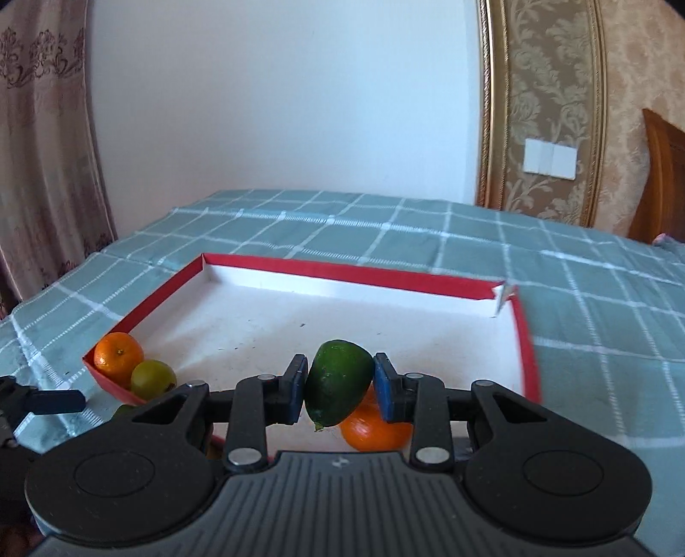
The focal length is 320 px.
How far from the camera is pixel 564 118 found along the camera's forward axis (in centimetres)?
59.4

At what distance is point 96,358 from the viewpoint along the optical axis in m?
0.187

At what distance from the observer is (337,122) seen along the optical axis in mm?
764

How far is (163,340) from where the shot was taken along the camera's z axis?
10.10 inches

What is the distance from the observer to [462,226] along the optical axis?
0.473m

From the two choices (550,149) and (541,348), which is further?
(550,149)

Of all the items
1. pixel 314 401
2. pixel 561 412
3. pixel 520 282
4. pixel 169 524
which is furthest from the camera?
pixel 520 282

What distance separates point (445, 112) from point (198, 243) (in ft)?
2.226

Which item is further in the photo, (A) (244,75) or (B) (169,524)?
(A) (244,75)

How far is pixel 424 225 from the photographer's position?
476 millimetres

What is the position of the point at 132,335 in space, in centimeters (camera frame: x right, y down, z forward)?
(-18.4, 4.3, 24.1)

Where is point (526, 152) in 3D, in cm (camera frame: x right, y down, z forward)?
(47.0, -33.7, 65.8)

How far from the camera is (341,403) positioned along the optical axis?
120mm

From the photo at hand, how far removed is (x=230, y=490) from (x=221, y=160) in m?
0.947

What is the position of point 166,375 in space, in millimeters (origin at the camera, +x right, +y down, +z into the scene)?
(-118, 61, 190)

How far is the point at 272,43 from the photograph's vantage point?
2.172 feet

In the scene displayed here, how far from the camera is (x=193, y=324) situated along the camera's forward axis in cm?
27.8

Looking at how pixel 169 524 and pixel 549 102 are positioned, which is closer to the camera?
pixel 169 524

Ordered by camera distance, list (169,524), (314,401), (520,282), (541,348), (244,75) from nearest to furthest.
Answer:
(169,524) < (314,401) < (541,348) < (520,282) < (244,75)

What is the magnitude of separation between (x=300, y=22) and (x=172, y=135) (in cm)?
50.2

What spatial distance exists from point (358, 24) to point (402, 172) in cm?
43.2

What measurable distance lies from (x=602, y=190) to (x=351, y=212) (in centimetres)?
82.6

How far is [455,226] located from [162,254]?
44.4 cm
